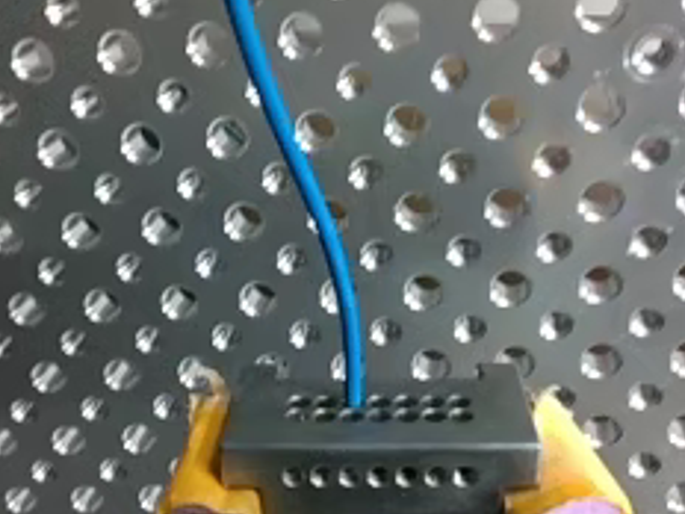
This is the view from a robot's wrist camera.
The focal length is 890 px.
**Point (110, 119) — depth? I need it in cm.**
20.2 cm

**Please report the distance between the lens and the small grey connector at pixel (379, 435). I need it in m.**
0.111 m

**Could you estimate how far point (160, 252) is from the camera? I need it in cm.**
21.4 cm

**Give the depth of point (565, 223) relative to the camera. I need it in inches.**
7.7 in

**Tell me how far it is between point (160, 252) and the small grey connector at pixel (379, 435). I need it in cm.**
11.5 cm

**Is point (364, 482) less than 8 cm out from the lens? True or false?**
false

